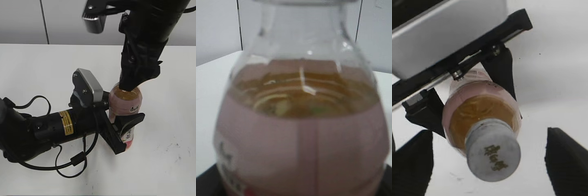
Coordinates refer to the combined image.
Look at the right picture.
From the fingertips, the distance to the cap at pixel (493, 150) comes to 0.9 cm.
